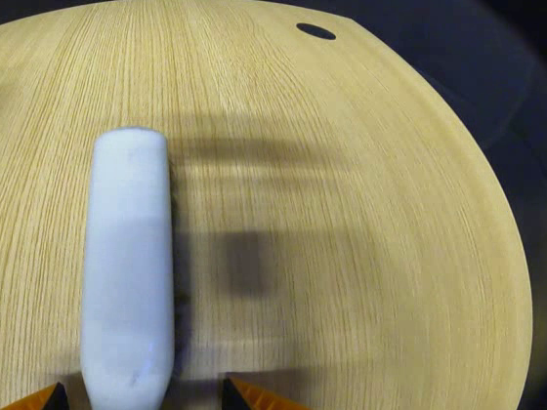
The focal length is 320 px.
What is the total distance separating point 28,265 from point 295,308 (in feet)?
0.536

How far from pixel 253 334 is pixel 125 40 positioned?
350mm

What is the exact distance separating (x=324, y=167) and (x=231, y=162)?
0.072 metres

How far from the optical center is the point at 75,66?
0.803 feet

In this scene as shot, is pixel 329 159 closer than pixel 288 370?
No

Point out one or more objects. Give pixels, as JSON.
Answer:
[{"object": "broom", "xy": [127, 288]}]

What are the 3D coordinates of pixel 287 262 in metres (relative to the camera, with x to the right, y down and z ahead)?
(0.009, 0.038, 0.188)

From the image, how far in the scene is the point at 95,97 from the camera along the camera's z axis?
223mm

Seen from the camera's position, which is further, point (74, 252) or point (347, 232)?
point (347, 232)

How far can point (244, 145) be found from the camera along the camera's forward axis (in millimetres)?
227

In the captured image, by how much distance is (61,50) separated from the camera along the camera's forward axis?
0.261 meters

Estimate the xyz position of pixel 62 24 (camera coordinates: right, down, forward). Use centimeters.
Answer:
(-24.0, -30.9, 30.1)

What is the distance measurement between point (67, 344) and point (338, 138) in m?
0.262

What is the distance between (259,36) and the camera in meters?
0.343

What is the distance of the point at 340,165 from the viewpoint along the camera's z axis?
0.245 m

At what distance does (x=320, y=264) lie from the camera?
0.194 m

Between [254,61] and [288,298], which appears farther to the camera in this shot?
[254,61]

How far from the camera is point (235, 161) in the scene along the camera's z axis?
0.217 metres
